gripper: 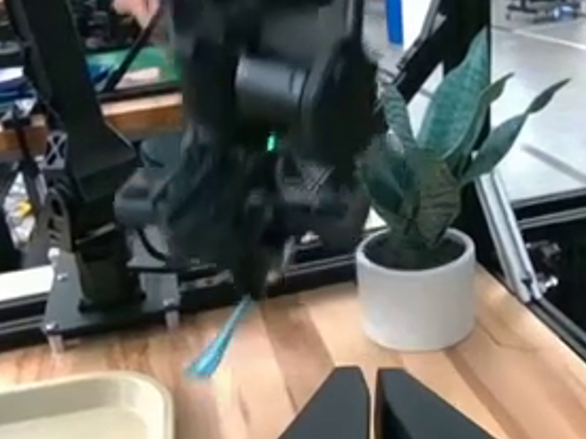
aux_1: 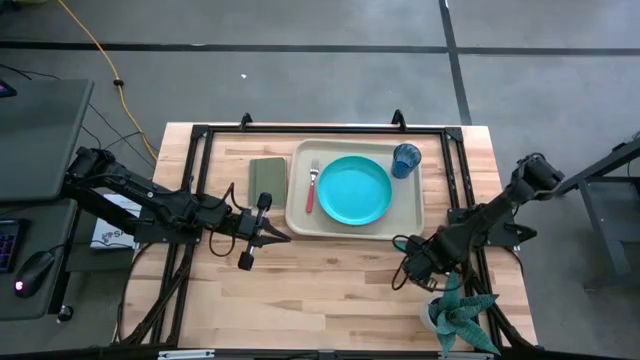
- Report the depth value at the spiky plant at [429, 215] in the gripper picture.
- 54.1 cm
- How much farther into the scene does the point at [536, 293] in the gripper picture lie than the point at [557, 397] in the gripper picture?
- 13.0 cm
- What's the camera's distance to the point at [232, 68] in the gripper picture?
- 38.5 cm
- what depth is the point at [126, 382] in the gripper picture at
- 54.3 cm
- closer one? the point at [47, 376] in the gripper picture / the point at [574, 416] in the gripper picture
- The point at [574, 416] in the gripper picture
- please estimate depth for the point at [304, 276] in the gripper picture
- 68.5 cm
